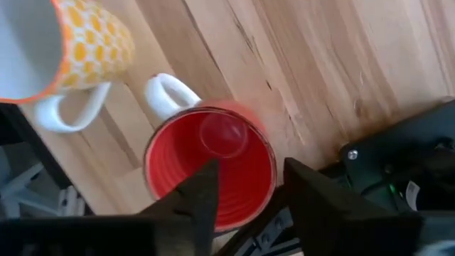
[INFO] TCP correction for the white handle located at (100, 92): left: 5.5 in; up: 0.4 in
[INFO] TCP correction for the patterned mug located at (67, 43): left: 4.2 in; up: 2.2 in
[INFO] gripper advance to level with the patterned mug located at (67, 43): 1.8 in
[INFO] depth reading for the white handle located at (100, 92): 8.9 in
